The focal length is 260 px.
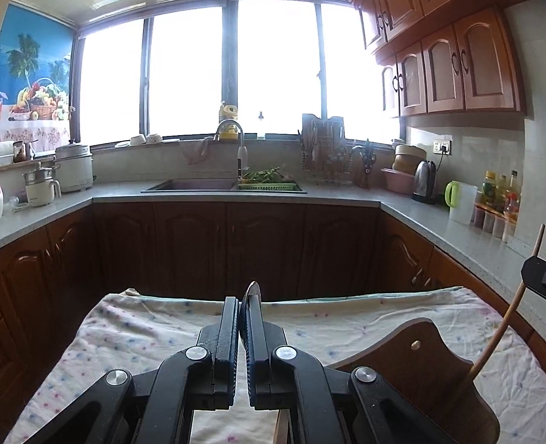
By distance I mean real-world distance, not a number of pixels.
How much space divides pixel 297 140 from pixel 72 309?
158.4cm

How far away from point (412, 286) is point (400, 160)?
2.893ft

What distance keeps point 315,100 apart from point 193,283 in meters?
1.46

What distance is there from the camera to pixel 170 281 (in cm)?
122.2

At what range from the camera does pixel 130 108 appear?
1646 mm

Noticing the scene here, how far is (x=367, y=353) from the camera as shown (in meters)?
0.12

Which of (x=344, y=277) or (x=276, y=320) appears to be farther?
(x=344, y=277)

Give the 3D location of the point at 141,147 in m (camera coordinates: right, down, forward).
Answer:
(-0.885, -0.531, 1.565)

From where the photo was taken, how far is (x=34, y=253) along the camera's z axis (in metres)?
0.68

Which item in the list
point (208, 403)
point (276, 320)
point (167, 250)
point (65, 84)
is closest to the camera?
point (208, 403)

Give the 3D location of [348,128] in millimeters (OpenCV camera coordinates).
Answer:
(562, -675, 1746)

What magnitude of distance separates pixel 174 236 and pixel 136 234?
0.668 ft

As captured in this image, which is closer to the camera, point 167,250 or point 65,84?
point 167,250

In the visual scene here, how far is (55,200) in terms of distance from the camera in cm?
101.0

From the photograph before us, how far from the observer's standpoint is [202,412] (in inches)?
8.51

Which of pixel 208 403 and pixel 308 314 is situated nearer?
pixel 208 403

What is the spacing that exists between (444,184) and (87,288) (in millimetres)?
2067

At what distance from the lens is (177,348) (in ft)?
1.01

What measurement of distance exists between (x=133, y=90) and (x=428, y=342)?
2170mm

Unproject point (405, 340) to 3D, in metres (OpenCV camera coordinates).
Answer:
(0.075, 0.062, 0.118)

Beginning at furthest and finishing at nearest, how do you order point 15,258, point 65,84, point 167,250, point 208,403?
point 65,84
point 167,250
point 15,258
point 208,403

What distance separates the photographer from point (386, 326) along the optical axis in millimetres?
376

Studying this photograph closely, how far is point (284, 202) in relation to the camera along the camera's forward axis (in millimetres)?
1133
